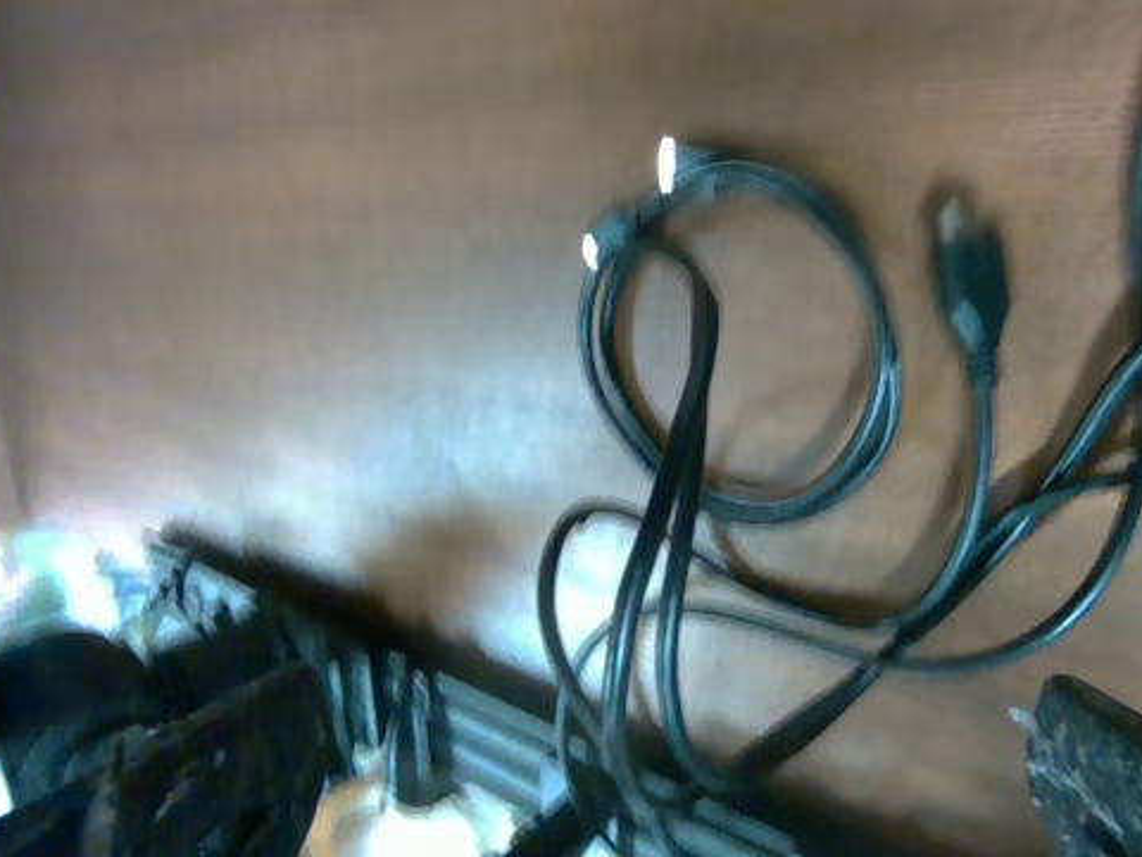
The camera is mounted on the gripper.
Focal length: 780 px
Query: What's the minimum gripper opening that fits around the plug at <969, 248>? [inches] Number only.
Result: 0.8
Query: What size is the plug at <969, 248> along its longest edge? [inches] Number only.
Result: 1.9
